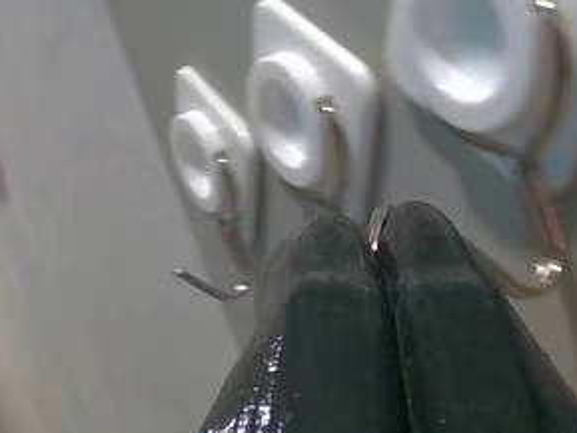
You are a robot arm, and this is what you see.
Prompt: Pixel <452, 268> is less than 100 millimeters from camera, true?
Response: yes

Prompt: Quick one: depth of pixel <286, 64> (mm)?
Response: 163

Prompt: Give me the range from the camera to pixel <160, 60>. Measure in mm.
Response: 252

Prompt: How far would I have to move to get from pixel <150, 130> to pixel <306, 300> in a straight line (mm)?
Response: 224

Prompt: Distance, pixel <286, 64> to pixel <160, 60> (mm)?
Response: 99

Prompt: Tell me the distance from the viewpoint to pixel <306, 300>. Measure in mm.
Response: 72

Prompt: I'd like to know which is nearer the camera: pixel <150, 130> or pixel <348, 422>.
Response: pixel <348, 422>

